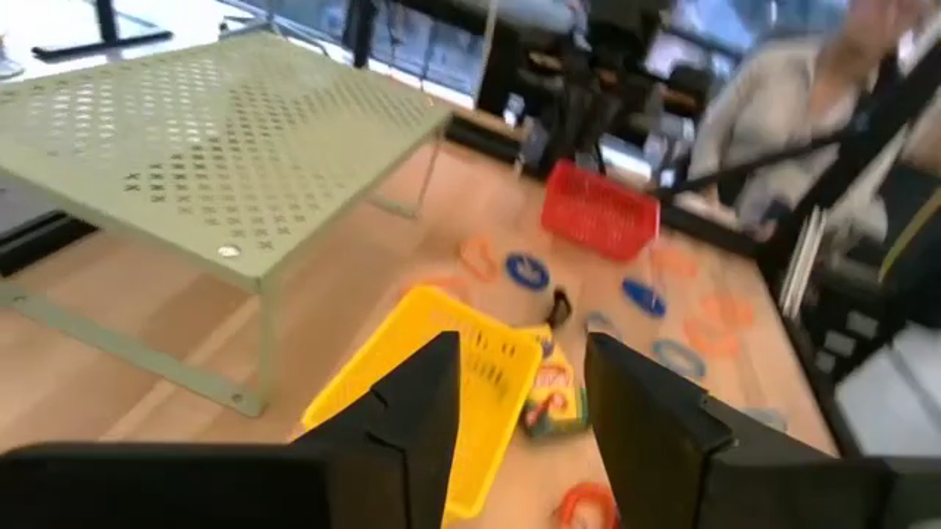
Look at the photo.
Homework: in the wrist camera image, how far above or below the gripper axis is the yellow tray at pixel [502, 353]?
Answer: In the tool frame, the up-or-down offset from the tool line to the yellow tray is 14.3 centimeters down.
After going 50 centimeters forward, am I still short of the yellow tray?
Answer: no
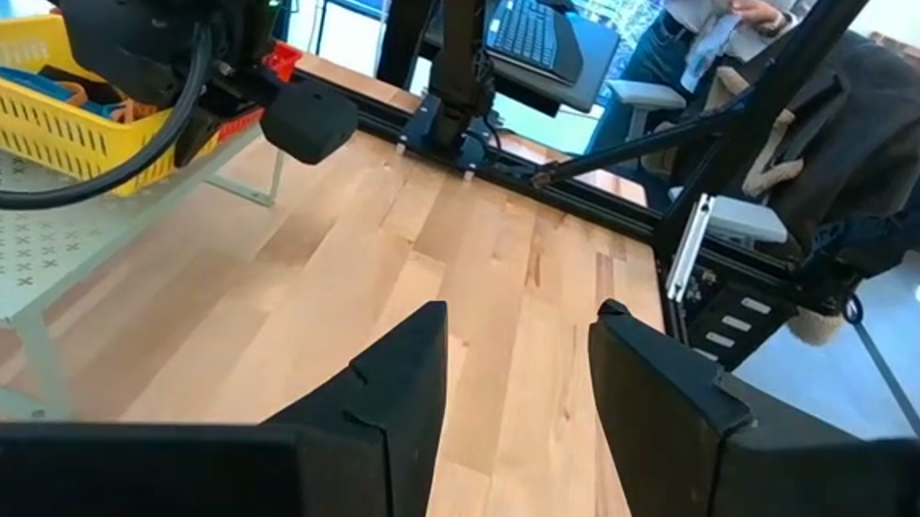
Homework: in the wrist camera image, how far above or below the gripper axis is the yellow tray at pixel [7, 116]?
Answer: In the tool frame, the up-or-down offset from the tool line to the yellow tray is 1.8 centimeters up.
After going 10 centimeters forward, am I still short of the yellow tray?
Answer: yes
